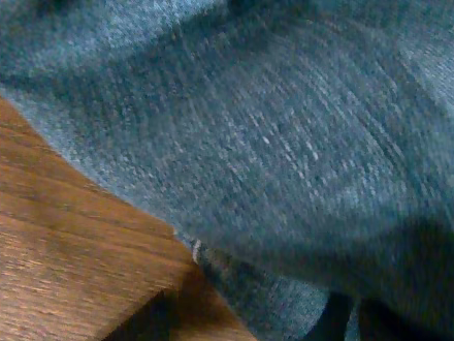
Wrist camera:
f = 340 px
With respect to the fingers, the denim is located on the right.
The fingertips would draw level with the denim after a forward move of 30 millimeters.
